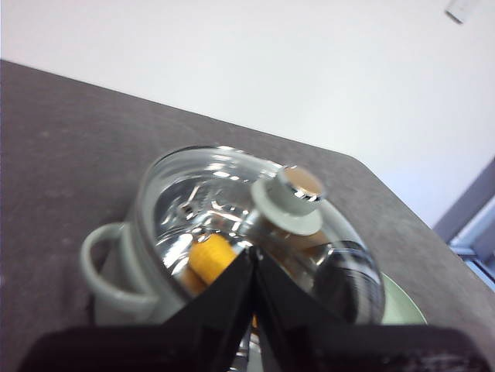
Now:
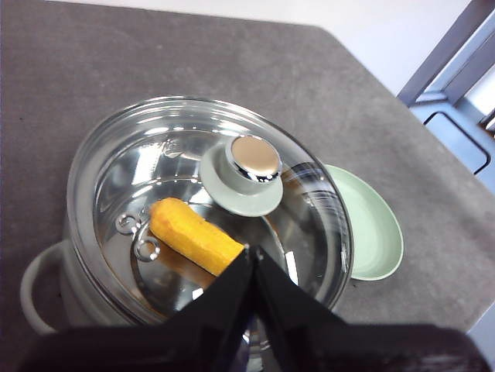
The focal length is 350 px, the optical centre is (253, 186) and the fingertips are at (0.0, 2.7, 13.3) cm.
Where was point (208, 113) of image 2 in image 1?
[257, 171]
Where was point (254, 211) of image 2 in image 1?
[294, 229]
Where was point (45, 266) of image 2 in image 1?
[105, 239]
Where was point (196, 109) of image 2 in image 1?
[248, 166]
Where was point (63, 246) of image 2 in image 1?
[124, 228]
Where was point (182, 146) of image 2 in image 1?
[231, 194]
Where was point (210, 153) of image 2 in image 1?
[262, 182]
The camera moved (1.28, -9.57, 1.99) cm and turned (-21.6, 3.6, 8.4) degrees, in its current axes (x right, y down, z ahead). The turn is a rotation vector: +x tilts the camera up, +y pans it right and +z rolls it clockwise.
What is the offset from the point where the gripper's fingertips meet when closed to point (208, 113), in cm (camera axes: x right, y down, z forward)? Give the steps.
In image 1: (257, 171)
Lens distortion: small
Without the rotation = (257, 171) rotated by (21.6, -3.6, -8.4) degrees = (221, 31)
Disparity in y = 31 - 113 = -82 px
Pixels from centre = 31 - 186 = -155 px
Depth = (focal length × move down - pixels from centre × move ahead) / disparity = (350 × (-9.57) - (-155) × 1.99) / (-82) = (-3349.5 - (-308.45)) / (-82) = -3041.05 / (-82) = 37.1 cm
Right of the camera = (x - centre x) × depth / focal length = (208 - 253) × 37.1 / 350 = -4.8 cm
Down from the camera = (y - centre y) × depth / focal length = (113 - 186) × 37.1 / 350 = -7.7 cm
From the fingertips = (right, down, depth) - fingertips = (-4.8, -7.7, 37.1) - (0.0, 2.7, 13.3) = (-4.8, -10.4, 23.8) cm
Between the fingers? no
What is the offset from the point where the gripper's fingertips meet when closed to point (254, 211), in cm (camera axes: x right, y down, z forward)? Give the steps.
In image 1: (294, 229)
Lens distortion: small
Without the rotation = (294, 229) rotated by (21.6, -3.6, -8.4) degrees = (269, 90)
Disparity in y = 90 - 211 = -121 px
Pixels from centre = 90 - 186 = -96 px
Depth = (focal length × move down - pixels from centre × move ahead) / disparity = (350 × (-9.57) - (-96) × 1.99) / (-121) = (-3349.5 - (-191.04)) / (-121) = -3158.46 / (-121) = 26.1 cm
Right of the camera = (x - centre x) × depth / focal length = (254 - 253) × 26.1 / 350 = 0.1 cm
Down from the camera = (y - centre y) × depth / focal length = (211 - 186) × 26.1 / 350 = 1.9 cm
From the fingertips = (right, down, depth) - fingertips = (0.1, 1.9, 26.1) - (0.0, 2.7, 13.3) = (0.1, -0.8, 12.8) cm
Between the fingers? no
